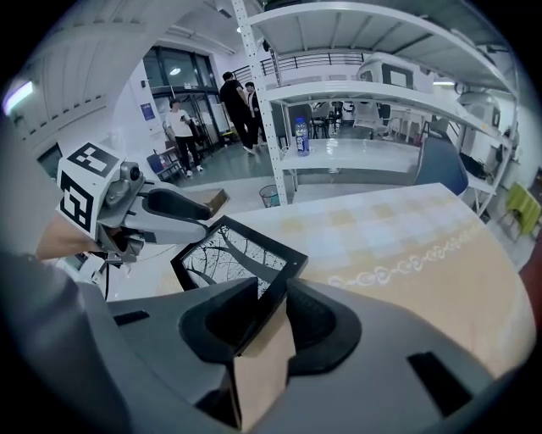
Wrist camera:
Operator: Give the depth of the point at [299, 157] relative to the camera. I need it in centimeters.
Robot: 67.5 cm
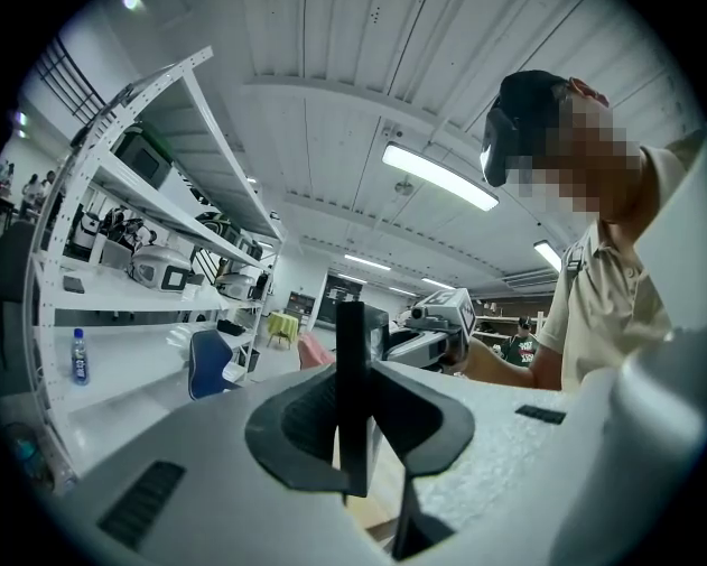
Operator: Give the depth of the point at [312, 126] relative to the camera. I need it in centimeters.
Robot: 120.8 cm
